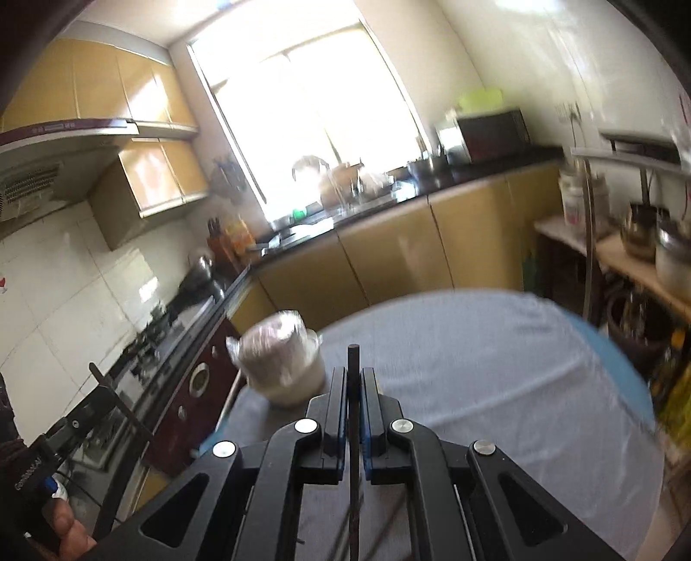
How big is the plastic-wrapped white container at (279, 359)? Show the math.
Actual span ≈ 19.2 cm
Edge pixels: (261, 321), (303, 402)
Span in the image = √((303 - 261)² + (402 - 321)²) = 91 px
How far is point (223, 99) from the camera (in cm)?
123.3
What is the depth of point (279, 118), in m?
1.35
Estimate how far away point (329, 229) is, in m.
1.10
